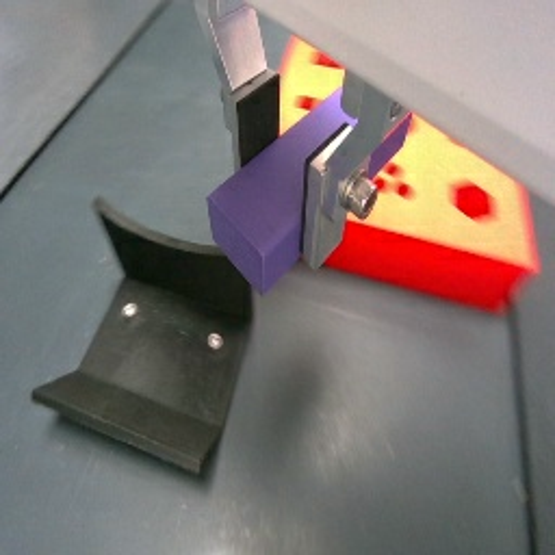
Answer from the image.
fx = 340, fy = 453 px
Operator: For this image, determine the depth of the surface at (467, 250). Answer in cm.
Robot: About 25.5 cm from the camera.
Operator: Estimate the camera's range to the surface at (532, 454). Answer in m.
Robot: 0.227 m, roughly.
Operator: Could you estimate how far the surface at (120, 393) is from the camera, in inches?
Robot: It's 9.6 in away.
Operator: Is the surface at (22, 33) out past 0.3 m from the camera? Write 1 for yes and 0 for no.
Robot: 1
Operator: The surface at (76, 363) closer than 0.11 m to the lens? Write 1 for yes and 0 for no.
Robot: 0
